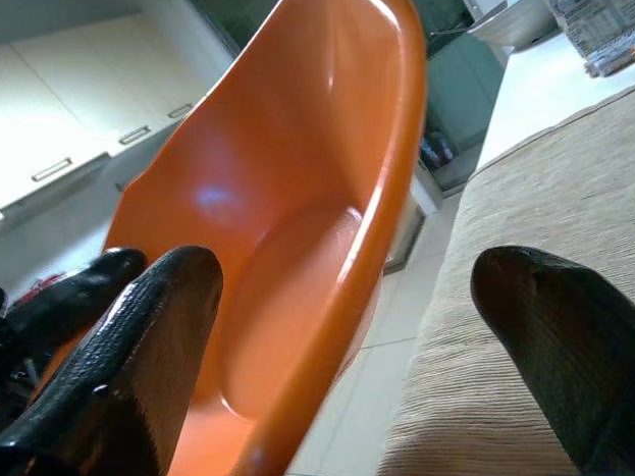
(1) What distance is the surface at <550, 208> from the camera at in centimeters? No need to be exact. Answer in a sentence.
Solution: Relative to the camera, the surface at <550, 208> sits at a depth of 22 centimetres.
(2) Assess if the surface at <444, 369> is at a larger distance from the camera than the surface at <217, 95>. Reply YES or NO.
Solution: NO
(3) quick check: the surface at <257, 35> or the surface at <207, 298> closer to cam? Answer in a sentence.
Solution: Of the two, the surface at <257, 35> and the surface at <207, 298>, the one nearest the camera is the surface at <207, 298>.
